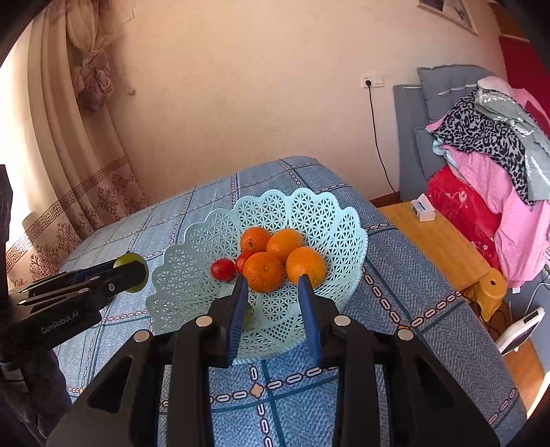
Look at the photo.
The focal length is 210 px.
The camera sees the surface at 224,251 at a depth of 10 in.
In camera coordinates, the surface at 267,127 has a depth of 42 in.
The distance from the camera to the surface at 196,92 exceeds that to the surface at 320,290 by 28 in.
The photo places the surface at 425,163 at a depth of 41 in.
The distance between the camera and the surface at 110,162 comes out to 35 in.
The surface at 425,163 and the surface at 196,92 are 55 in apart.
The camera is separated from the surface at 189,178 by 45 in.
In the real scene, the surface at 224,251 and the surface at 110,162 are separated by 44 in, point to point.
